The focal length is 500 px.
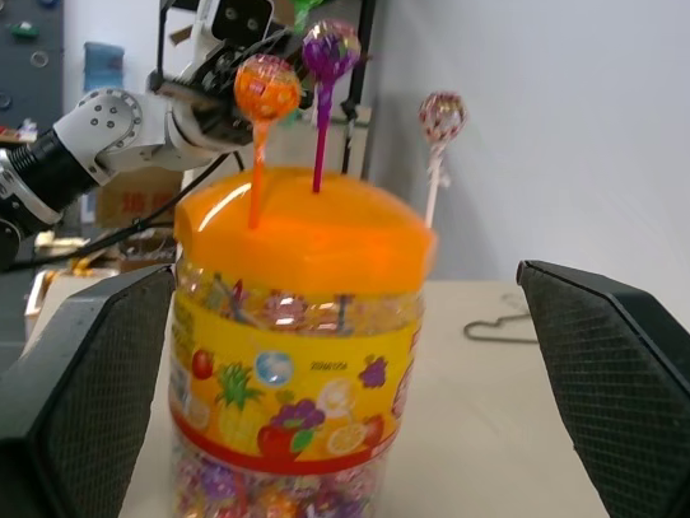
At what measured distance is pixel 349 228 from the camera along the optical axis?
229mm

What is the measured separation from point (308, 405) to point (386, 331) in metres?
0.051

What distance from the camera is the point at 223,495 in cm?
26.7

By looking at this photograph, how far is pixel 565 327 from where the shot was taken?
86mm

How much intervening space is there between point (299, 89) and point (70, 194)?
234mm

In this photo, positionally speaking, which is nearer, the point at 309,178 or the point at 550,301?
the point at 550,301

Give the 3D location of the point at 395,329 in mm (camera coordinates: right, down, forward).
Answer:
(24, 34, 247)

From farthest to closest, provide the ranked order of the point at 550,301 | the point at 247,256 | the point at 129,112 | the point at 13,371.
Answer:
the point at 129,112
the point at 247,256
the point at 550,301
the point at 13,371

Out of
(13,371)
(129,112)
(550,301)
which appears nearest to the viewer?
(13,371)

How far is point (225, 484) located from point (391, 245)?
0.153m

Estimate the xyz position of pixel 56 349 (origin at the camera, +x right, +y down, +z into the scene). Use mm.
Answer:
(-38, 12, 64)

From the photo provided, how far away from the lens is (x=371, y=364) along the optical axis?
246mm

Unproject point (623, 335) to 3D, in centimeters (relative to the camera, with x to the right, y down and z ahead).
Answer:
(3.9, 1.1, 7.1)

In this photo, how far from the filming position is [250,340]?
232mm

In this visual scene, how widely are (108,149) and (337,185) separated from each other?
20.4 cm

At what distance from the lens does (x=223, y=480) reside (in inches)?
10.31

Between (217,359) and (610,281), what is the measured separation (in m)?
0.196

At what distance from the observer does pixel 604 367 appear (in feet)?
0.245

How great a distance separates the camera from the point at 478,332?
70.0cm

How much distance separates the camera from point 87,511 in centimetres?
6.3

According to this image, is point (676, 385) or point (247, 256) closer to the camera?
point (676, 385)

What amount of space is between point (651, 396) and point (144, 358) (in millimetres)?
75

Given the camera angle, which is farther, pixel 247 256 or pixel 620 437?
pixel 247 256
